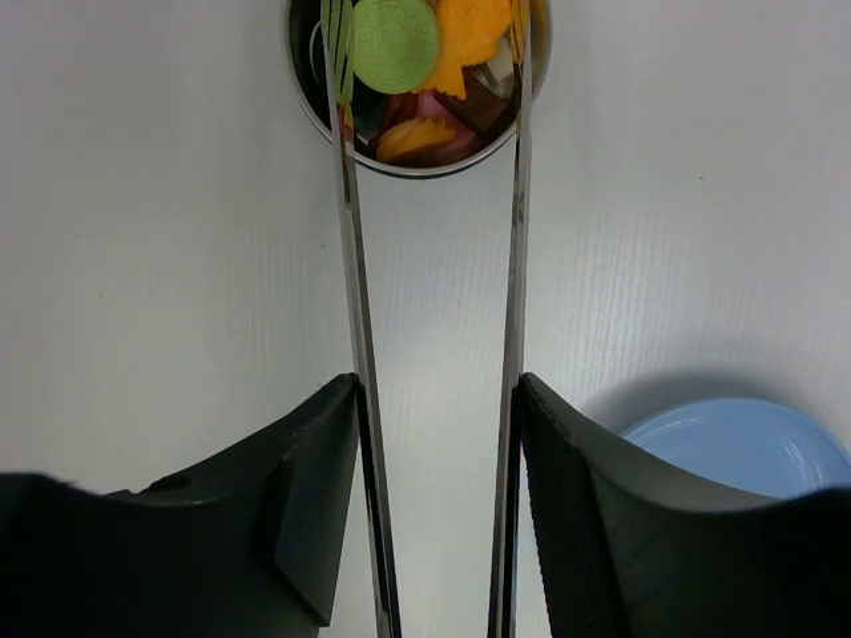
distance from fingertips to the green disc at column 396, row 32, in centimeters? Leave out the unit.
18
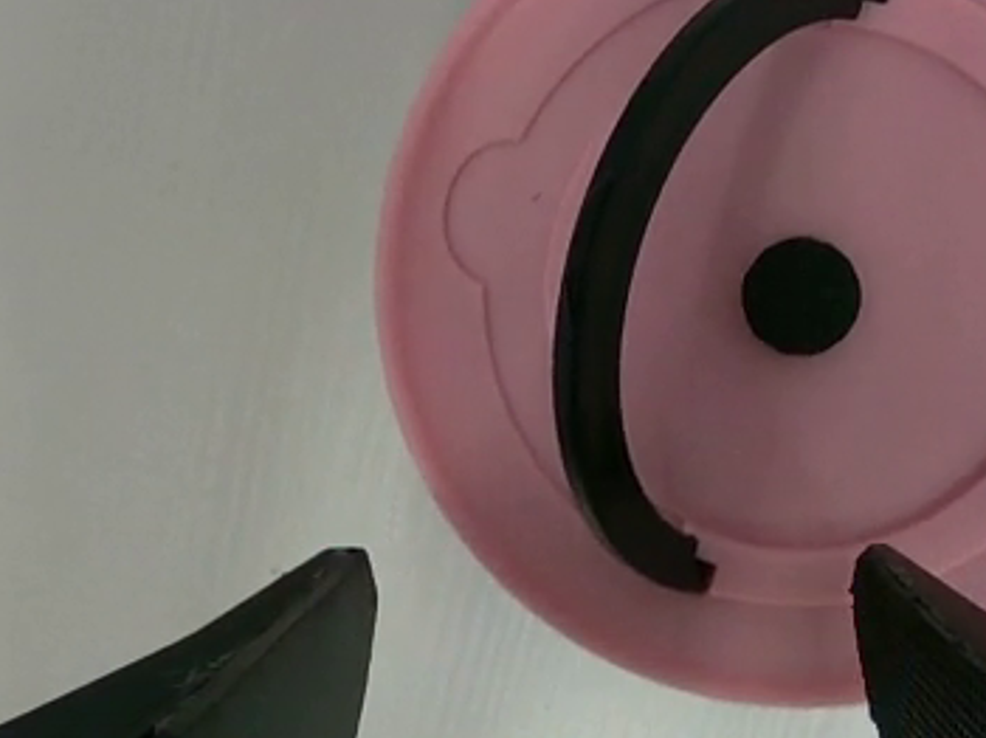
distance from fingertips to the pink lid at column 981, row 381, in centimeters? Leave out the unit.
6
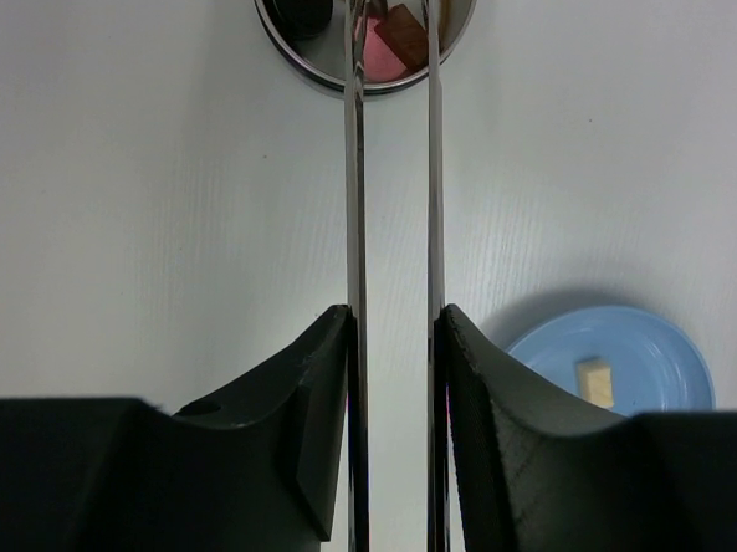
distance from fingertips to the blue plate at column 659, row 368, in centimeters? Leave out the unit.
32
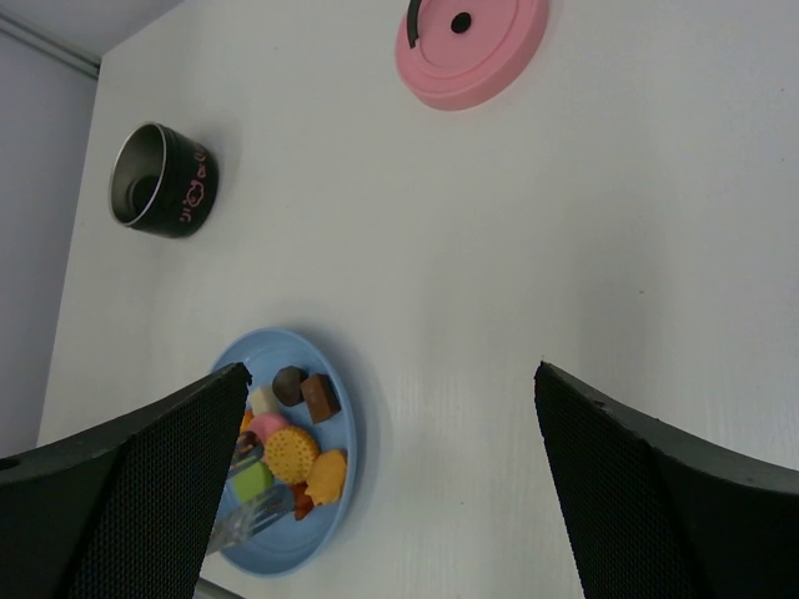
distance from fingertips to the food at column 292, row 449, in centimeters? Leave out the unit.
27
